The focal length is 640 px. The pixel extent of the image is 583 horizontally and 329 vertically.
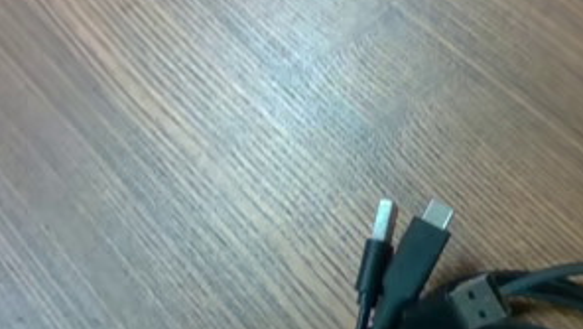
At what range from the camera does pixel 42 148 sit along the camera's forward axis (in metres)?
0.262

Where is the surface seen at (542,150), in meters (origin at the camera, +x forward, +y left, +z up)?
(0.208, -0.085, 0.005)

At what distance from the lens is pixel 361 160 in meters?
0.224

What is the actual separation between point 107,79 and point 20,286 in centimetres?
8.4

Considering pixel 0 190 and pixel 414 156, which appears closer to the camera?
pixel 414 156

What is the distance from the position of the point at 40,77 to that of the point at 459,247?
0.584 feet

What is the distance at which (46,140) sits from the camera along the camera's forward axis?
262 millimetres

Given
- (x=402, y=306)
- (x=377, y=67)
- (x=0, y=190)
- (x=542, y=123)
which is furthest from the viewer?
(x=0, y=190)

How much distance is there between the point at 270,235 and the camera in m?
0.223

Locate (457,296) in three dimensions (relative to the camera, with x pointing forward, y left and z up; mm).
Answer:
(169, -46, -36)

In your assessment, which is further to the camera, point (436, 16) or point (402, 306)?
point (436, 16)

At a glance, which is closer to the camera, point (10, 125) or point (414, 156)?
point (414, 156)

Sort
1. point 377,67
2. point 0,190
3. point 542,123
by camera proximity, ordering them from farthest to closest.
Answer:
point 0,190, point 377,67, point 542,123

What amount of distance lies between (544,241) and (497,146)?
0.121ft

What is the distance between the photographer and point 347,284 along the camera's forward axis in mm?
209

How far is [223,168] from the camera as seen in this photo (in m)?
0.238

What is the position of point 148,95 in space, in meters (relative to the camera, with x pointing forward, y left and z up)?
(0.258, 0.052, 0.025)

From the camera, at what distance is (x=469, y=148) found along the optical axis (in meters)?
0.215

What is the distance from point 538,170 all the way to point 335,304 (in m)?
0.081

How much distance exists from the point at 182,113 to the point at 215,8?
0.150 ft

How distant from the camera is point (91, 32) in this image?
277mm

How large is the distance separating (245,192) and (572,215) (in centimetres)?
11.3

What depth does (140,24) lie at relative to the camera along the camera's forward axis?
10.70 inches
